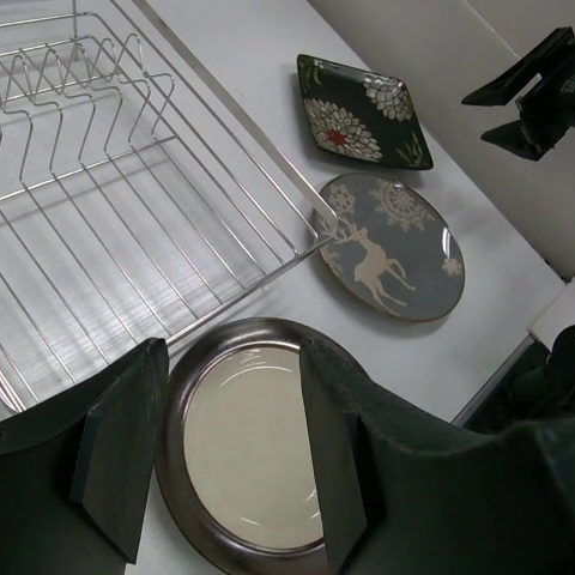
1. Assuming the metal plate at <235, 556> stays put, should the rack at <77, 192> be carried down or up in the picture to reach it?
down
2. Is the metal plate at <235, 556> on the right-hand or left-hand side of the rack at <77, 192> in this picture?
right
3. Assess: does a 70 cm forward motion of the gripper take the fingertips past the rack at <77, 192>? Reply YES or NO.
YES
